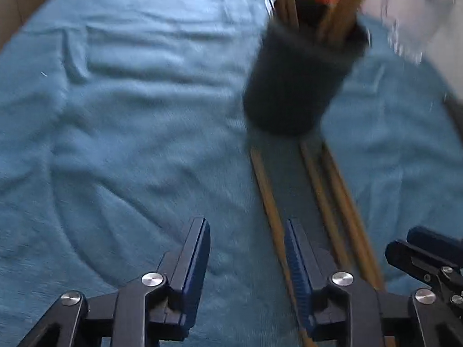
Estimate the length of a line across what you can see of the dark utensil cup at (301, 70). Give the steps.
True size ≈ 6.7 cm
Endpoints: (260, 44), (335, 93)
Size in pixels = √((335 - 260)² + (93 - 44)²) = 90 px
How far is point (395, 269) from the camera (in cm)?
18.6
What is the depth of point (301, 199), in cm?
20.7
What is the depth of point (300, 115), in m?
0.218
